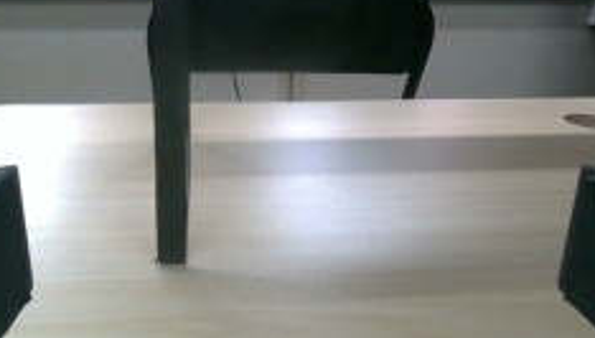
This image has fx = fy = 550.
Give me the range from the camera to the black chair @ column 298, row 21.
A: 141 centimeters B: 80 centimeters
B
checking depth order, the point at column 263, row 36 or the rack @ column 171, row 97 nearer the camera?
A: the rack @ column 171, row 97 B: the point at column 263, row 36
A
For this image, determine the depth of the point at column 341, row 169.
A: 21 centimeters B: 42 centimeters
B
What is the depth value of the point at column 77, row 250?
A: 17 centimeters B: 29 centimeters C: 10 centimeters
B
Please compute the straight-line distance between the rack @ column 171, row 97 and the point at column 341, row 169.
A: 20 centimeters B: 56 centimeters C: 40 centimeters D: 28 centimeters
A
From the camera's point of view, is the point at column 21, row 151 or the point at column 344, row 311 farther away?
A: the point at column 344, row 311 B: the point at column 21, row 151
B
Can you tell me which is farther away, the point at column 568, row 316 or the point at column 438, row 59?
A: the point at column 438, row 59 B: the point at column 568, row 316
A
